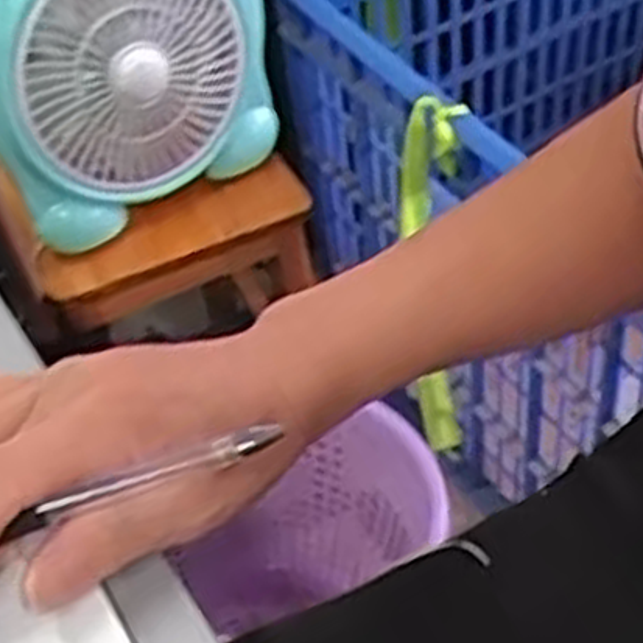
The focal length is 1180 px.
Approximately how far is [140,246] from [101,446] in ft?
1.921

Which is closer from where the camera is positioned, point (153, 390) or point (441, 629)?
point (153, 390)

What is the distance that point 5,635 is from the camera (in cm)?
35.2

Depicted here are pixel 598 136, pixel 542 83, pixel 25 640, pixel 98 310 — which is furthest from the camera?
pixel 542 83

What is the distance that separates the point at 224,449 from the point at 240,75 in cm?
63.2

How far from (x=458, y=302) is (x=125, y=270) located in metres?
0.535

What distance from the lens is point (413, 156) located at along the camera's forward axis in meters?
0.935

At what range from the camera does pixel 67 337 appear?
0.921 meters

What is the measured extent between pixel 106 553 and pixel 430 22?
94.2 centimetres

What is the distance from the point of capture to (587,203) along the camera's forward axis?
43.5 centimetres

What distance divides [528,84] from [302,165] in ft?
0.958

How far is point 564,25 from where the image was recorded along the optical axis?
130.9 centimetres

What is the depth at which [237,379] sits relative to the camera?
38.2 centimetres

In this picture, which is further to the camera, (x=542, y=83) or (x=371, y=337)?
(x=542, y=83)

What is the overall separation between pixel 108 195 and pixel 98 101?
0.076 metres

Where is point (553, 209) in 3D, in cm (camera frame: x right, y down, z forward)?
(8.4, -4.1, 43.4)

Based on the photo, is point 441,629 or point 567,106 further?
point 567,106

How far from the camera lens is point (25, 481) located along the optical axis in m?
0.335

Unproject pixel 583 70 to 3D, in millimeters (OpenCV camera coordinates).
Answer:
(299, -286, 1375)

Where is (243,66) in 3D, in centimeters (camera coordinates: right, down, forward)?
(-6.1, -19.9, 93.9)

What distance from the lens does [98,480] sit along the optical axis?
0.350 m

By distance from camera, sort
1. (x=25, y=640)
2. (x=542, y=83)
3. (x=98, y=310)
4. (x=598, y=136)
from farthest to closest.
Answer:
(x=542, y=83)
(x=98, y=310)
(x=598, y=136)
(x=25, y=640)

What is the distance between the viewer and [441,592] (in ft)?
1.600
